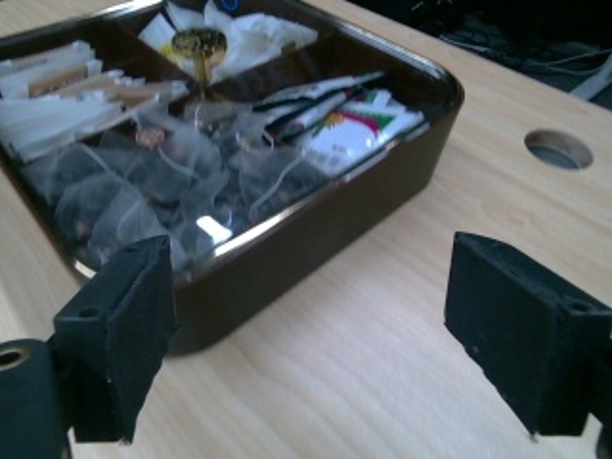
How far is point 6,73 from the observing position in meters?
0.270

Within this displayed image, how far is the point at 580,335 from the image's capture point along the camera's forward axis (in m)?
0.068

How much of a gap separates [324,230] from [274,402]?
87mm

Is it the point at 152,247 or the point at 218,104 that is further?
the point at 218,104

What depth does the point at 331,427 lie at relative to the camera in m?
0.189

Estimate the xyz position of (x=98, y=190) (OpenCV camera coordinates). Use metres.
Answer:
(-0.103, -0.019, 0.199)

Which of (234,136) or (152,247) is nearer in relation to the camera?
(152,247)

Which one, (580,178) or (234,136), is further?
(580,178)

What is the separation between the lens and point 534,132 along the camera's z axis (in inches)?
13.77

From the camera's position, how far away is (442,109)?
0.249 meters

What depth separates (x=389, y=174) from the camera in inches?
9.25

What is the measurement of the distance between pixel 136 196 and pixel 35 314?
88 millimetres

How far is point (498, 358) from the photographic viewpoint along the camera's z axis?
3.24 inches

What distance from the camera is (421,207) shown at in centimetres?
28.3

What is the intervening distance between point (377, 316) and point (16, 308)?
194mm

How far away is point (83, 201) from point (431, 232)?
20.3 centimetres

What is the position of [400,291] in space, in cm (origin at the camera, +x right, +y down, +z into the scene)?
(5.3, 3.5, 24.0)

